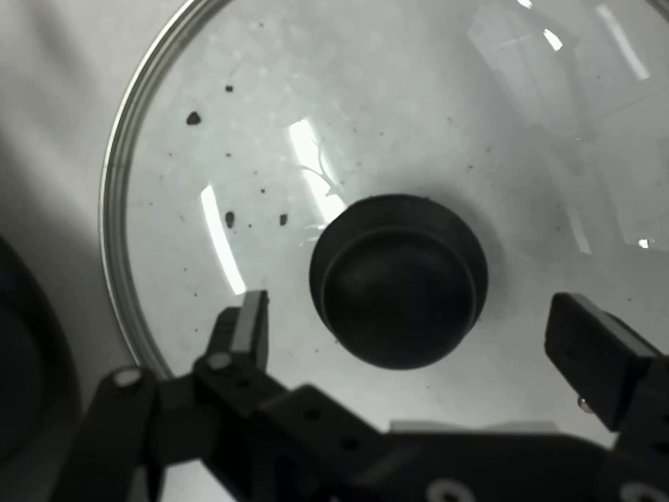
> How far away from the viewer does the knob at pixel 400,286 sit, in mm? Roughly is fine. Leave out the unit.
159
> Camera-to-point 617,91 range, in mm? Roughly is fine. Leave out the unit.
184
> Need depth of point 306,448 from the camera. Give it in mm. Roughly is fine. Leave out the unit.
83
